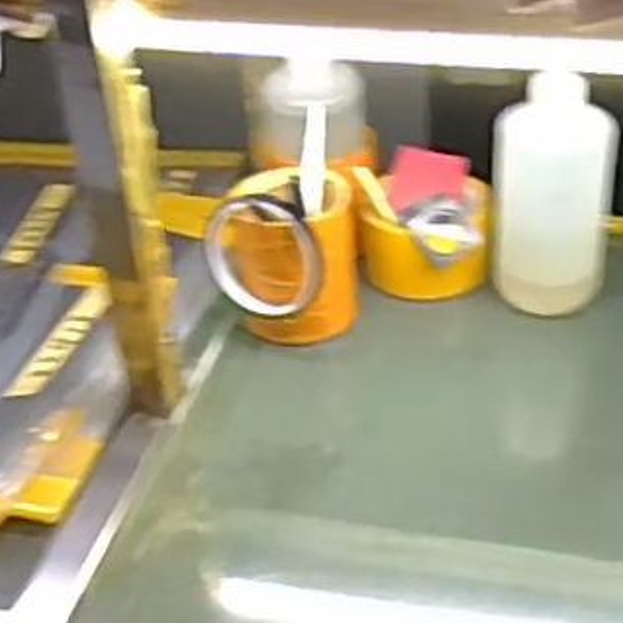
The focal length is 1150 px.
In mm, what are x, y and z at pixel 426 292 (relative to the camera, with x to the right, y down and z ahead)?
(83, -13, 841)

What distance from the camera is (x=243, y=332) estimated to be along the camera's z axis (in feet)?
2.701

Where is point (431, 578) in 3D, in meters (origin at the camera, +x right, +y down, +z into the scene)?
(0.068, 0.151, 0.647)

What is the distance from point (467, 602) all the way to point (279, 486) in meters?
0.145

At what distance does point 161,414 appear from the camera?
753mm

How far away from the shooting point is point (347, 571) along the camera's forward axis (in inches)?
25.97

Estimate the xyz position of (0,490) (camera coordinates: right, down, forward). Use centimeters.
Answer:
(-19.1, 11.0, 69.5)

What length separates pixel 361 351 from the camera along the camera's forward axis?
0.841 meters

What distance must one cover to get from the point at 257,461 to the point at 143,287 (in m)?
0.135

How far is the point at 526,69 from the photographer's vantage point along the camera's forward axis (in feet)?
2.452

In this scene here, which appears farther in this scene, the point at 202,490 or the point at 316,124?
the point at 316,124

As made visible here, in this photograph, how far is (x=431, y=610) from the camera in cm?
63.0

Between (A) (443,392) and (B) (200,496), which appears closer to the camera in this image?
(B) (200,496)

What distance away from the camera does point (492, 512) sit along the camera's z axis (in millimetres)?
684

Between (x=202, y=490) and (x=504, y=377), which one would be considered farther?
(x=504, y=377)

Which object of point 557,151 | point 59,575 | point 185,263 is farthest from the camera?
point 185,263

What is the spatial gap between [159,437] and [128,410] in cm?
3.0

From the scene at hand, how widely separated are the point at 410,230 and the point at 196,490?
0.788 ft

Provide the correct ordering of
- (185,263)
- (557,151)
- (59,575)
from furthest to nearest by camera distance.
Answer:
(185,263) → (557,151) → (59,575)

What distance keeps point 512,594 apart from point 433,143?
32.8 centimetres

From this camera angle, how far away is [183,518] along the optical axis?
2.276ft

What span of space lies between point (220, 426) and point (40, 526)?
0.446 ft

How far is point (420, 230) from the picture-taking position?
2.660ft
